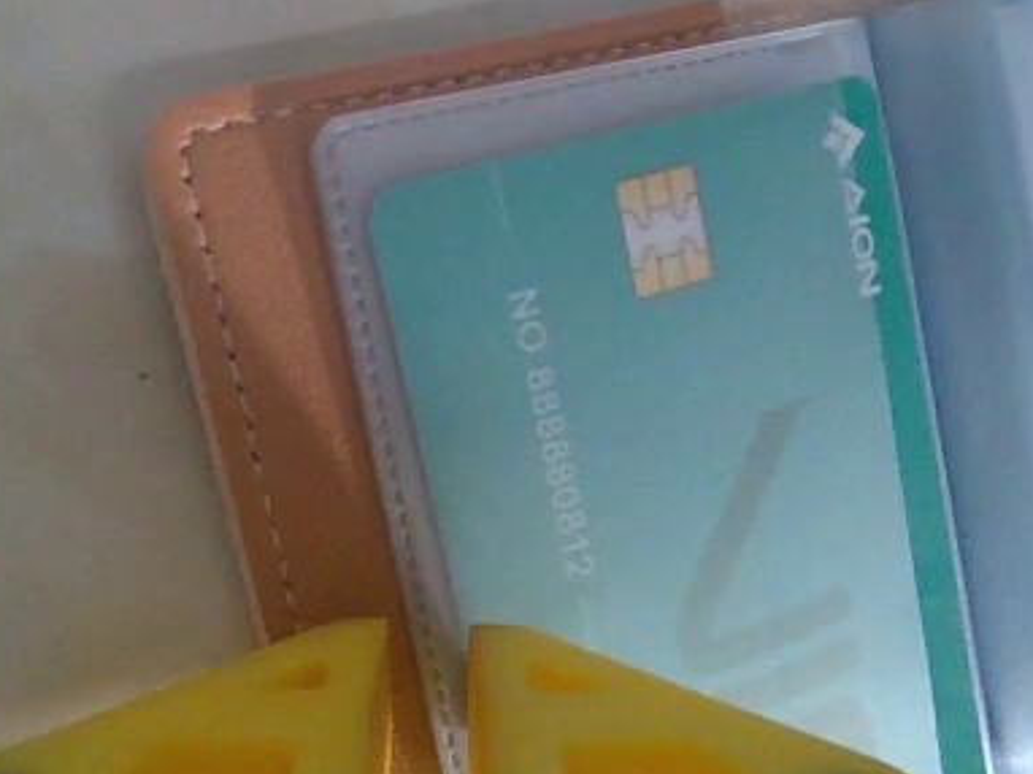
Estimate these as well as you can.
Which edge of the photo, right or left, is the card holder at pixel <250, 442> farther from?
right
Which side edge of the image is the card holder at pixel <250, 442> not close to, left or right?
right
